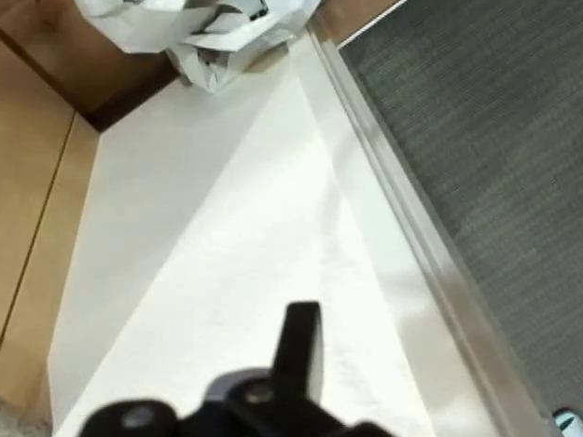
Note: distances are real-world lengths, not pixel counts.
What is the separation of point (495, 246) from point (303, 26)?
2.954 feet

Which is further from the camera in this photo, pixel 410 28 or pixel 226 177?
pixel 410 28

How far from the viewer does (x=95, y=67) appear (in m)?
1.32

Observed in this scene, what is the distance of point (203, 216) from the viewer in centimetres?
83.7

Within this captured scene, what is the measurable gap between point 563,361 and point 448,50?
40.23 inches

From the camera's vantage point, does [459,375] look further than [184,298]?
No

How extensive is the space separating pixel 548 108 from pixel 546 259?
1.391ft

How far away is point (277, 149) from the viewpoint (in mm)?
820

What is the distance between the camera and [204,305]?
705mm

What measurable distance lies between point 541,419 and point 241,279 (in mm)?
362

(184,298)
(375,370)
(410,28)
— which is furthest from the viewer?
(410,28)

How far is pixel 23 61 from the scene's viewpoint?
4.293 ft

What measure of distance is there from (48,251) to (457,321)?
2.269ft

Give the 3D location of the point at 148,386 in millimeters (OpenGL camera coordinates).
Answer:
(-135, -162, -671)

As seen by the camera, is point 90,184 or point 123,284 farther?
point 90,184

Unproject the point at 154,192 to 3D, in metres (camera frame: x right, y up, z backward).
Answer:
(-0.189, 0.035, -0.997)

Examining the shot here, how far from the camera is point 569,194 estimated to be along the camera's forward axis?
5.255 ft

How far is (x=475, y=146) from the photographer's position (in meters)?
1.51

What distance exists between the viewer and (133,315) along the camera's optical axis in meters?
0.80

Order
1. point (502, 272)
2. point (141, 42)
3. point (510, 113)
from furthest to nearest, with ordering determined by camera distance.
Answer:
point (502, 272) > point (510, 113) > point (141, 42)

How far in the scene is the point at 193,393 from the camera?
61.3cm

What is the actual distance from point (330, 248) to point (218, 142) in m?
0.38

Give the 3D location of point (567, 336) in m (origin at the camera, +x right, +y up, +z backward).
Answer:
(0.782, -0.335, -1.846)
